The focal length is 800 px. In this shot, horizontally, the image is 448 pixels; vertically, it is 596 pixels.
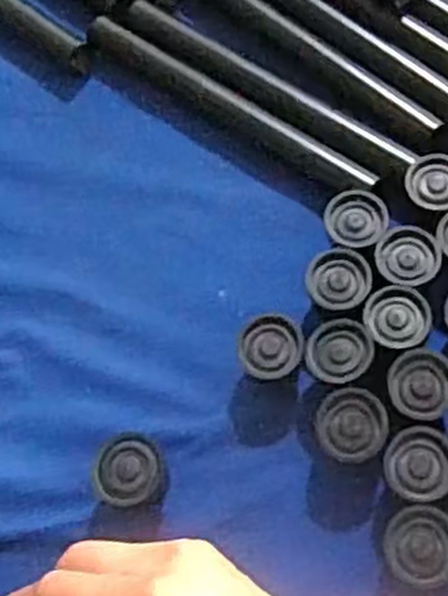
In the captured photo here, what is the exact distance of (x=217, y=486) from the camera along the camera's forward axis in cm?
43.1

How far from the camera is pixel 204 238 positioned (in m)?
0.481

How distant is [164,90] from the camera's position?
51.5cm

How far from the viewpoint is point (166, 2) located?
1.722 feet

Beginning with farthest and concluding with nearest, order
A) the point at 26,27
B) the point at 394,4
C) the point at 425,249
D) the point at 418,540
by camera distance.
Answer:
the point at 26,27
the point at 394,4
the point at 425,249
the point at 418,540

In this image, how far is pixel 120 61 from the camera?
525 millimetres

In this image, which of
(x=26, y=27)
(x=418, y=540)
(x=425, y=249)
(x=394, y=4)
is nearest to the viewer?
(x=418, y=540)

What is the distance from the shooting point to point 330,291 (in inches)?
16.93

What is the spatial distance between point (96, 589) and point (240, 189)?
0.246 meters

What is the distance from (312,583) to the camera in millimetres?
407

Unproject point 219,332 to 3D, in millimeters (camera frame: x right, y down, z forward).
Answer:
(-2, 19, 461)

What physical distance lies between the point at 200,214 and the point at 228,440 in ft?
0.444

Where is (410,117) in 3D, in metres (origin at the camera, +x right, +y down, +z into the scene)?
(0.112, -0.108, 0.467)

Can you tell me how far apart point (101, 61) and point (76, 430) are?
9.37 inches

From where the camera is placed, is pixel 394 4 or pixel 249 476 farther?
pixel 394 4

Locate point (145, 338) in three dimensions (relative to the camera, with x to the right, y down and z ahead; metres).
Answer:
(-0.044, 0.022, 0.468)

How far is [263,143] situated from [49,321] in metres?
0.164

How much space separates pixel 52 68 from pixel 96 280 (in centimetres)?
15.3

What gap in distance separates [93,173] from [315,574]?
27.0 cm

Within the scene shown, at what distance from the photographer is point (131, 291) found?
0.480 meters

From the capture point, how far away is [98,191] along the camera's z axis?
50.4 cm
